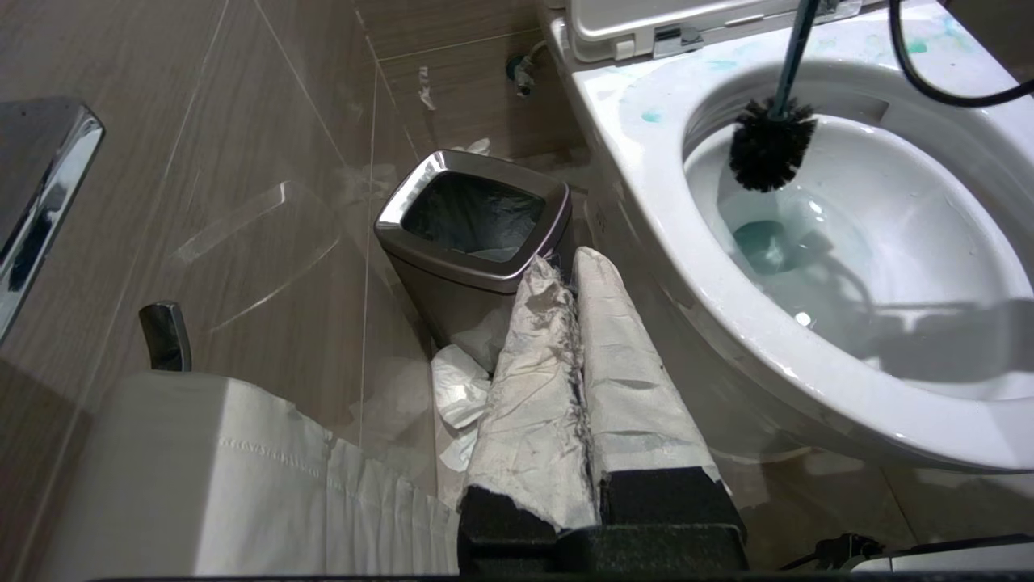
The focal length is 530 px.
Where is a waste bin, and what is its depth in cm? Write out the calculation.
Location: (475, 215)
Edge pixels: (419, 311), (528, 169)
Size in the image = √((528 - 419)² + (311 - 169)²) = 179 px
Physical size ≈ 23.7 cm
Distance from the camera = focal length · physical size / size in the image = 530 · 23.7 / 179 = 70.2 cm
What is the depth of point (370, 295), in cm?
61.3
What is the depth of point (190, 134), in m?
0.33
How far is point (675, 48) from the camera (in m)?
0.56
